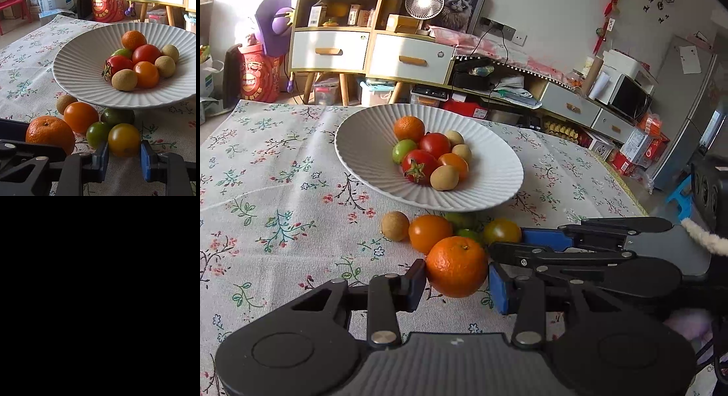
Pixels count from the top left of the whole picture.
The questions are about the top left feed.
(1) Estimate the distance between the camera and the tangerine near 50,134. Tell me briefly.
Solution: Roughly 0.144 meters from the viewpoint.
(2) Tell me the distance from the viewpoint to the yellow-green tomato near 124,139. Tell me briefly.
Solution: 0.142 meters.
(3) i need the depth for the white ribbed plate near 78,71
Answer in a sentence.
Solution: It's about 0.246 meters away.
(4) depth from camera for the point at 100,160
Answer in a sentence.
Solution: It's roughly 0.103 meters from the lens.
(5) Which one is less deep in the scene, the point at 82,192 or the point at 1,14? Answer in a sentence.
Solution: I'd say the point at 82,192.
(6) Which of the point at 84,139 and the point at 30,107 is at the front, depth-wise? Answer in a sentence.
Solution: It's the point at 84,139.
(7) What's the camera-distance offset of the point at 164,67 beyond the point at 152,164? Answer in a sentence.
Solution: The point at 164,67 is farther by 0.125 meters.
